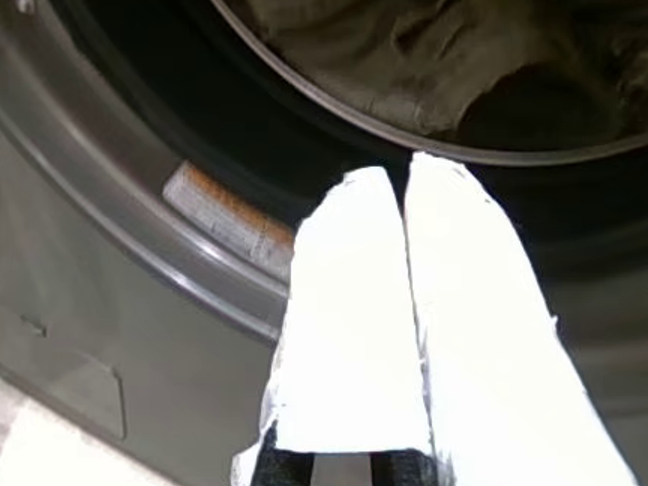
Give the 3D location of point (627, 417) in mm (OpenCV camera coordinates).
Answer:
(161, 92, 516)

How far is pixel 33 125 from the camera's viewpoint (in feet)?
1.941

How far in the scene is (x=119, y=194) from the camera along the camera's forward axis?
1.990ft

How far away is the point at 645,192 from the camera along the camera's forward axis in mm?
490

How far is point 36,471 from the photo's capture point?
82.9 centimetres

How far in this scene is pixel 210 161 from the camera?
22.92 inches

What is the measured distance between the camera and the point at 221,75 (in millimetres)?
603

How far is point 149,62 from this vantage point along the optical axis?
0.573 metres

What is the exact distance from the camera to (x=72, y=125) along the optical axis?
59.4 centimetres

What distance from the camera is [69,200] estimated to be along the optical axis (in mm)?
608

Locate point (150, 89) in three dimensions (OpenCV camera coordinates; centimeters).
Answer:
(-10.2, -9.1, 57.1)
